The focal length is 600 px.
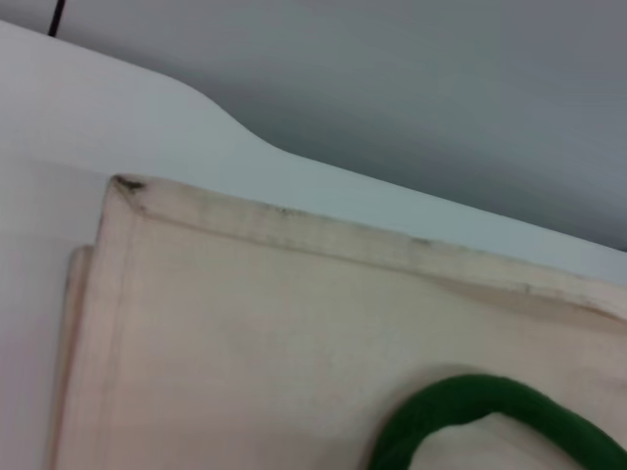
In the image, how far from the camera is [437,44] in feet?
0.949

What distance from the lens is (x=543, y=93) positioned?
1.050 ft

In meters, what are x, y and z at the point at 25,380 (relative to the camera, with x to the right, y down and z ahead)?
(-0.093, 0.047, 0.200)

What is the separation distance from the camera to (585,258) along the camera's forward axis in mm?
413

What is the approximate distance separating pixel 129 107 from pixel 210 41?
5.1 centimetres

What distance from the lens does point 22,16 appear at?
0.267 m

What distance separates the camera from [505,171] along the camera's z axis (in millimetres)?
386

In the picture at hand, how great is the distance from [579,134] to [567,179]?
0.049m

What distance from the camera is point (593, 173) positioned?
384 millimetres

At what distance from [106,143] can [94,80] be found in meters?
0.034

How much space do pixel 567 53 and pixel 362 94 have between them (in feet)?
0.333

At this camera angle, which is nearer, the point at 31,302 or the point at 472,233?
the point at 31,302

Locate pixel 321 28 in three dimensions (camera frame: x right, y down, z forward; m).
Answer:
(0.007, -0.098, 0.281)

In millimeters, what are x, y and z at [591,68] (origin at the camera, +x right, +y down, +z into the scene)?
(142, -85, 301)

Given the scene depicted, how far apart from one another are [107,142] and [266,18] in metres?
0.092

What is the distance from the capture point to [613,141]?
35.3 cm

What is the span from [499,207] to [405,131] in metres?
0.115

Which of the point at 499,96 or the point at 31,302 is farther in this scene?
the point at 499,96

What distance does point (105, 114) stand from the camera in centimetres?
26.6

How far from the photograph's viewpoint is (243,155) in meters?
0.302

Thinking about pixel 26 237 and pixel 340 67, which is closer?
pixel 26 237
